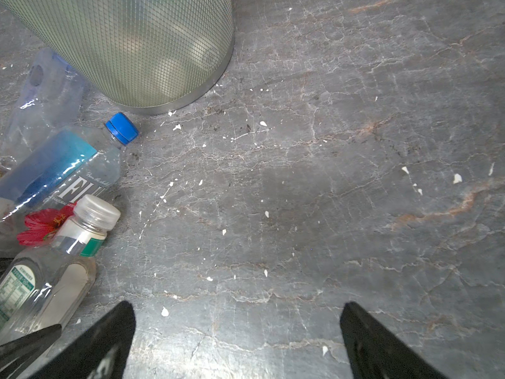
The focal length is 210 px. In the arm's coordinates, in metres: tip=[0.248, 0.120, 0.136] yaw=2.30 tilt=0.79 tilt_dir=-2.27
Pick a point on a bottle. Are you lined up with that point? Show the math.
Bottle: pixel (42, 287)
Going straight down, the gripper lands at: (254, 283)
Error right in the picture ≈ -0.183 m
Error up in the picture ≈ 0.000 m
Picture right, in the arm's axes = (cos(yaw), sin(yaw)) = (cos(2.30), sin(2.30)) = (-0.666, 0.746)
Picture up, in the arm's axes = (-sin(yaw), cos(yaw)) = (-0.746, -0.666)
Move = error right × picture right + error up × picture up = -0.183 × (-0.666, 0.746) + 0.000 × (-0.746, -0.666) = (0.122, -0.137) m
New position = tip + move = (0.248, 0.120) + (0.122, -0.137) = (0.370, -0.017) m
Distance to move = √(0.122² + (-0.137)²) = 0.183 m
Lined up (within 0.02 m)? 0.183 ≥ 0.02, so no
